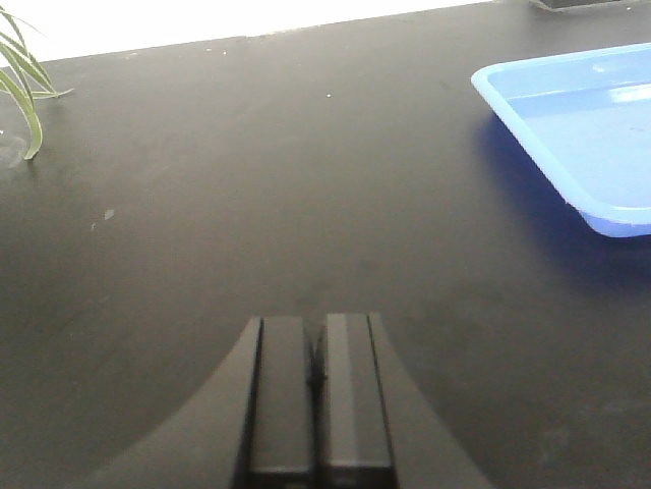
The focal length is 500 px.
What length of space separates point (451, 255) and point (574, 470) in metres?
0.140

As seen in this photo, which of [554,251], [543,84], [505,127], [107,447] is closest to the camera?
[107,447]

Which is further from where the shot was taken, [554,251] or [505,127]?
[505,127]

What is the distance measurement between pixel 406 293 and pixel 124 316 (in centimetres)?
17.5

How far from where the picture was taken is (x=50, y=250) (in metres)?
0.383

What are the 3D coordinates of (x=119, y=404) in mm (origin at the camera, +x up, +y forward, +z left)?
(-94, 260, 102)

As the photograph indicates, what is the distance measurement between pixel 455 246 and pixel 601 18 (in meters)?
0.506

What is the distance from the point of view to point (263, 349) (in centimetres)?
9.9

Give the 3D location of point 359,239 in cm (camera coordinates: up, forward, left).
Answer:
(-1.2, 34.4, -3.0)

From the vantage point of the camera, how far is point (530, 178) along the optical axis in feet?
1.224

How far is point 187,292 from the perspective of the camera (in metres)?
0.323

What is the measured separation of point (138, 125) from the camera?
1.822 feet

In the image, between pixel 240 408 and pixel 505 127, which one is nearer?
pixel 240 408

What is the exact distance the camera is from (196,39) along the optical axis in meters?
0.794

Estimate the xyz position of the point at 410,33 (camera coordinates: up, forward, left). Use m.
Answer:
(0.263, 0.695, -0.131)

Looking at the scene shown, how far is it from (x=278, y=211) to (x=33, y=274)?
0.596 feet

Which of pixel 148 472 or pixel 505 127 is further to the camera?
pixel 505 127

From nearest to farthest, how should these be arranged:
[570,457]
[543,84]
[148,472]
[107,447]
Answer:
[148,472] → [570,457] → [107,447] → [543,84]

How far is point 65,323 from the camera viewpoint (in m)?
0.314

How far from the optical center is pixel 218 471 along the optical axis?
64 mm

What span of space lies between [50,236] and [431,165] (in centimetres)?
31.1

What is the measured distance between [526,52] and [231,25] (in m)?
0.442

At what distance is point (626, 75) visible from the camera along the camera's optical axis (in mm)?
468
